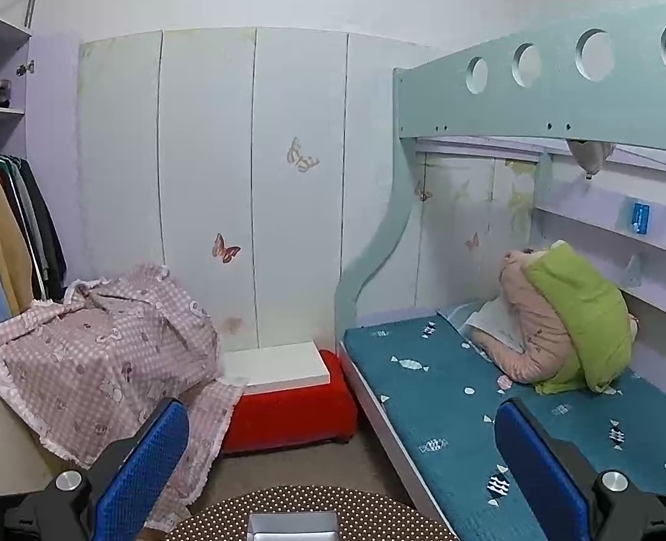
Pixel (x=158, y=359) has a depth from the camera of 1.09 metres.
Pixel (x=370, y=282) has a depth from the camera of 1.82 metres.
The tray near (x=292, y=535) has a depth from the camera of 0.52 metres.
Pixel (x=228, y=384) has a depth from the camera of 1.48 metres.
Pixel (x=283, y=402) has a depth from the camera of 1.49 metres.
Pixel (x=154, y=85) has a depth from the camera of 1.33 metres.
